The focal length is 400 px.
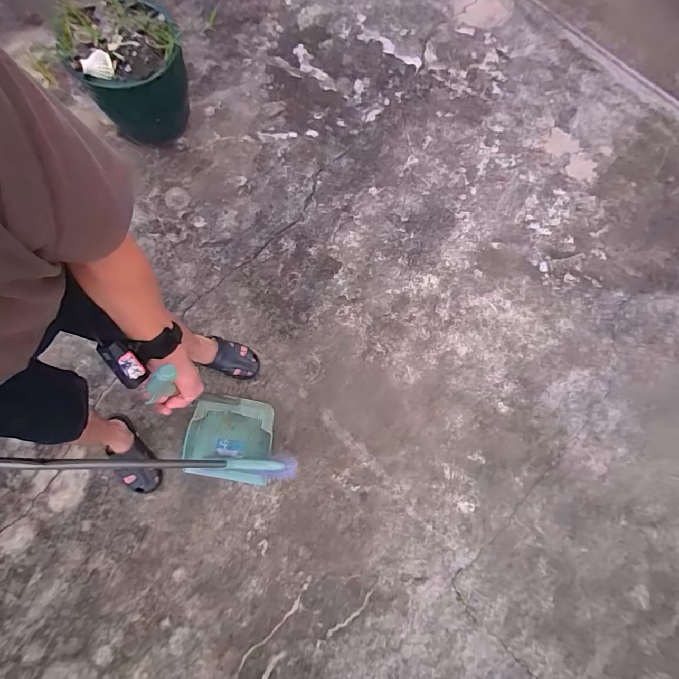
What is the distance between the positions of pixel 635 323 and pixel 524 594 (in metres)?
0.943

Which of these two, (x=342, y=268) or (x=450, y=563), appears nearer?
(x=450, y=563)

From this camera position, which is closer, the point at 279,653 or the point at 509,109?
the point at 279,653

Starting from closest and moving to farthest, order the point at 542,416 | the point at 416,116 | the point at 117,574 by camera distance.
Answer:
the point at 117,574 < the point at 542,416 < the point at 416,116

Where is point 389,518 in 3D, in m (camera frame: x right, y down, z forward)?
(0.145, 0.529, 1.206)

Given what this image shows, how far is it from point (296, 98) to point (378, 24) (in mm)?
493

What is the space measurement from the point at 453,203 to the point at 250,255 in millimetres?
762

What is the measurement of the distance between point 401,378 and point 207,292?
699 millimetres

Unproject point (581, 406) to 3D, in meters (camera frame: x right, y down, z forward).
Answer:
(0.772, 0.214, 1.320)

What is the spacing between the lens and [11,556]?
1059mm

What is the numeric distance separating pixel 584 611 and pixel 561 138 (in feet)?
5.230

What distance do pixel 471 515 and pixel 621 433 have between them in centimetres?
54.7

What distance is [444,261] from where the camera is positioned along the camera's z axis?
1.418 m

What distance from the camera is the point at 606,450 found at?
1.289m

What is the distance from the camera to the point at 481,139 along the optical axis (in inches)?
60.44

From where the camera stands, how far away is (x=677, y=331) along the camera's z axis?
140.2 centimetres

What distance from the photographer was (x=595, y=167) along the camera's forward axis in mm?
1515

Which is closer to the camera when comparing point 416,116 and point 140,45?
point 140,45

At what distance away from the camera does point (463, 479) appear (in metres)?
1.256

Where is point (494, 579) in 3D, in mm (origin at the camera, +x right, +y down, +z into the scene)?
(446, 691, 1192)

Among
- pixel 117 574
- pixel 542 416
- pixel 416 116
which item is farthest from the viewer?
pixel 416 116

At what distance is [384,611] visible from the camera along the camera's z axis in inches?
45.24

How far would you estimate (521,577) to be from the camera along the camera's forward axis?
3.927 ft
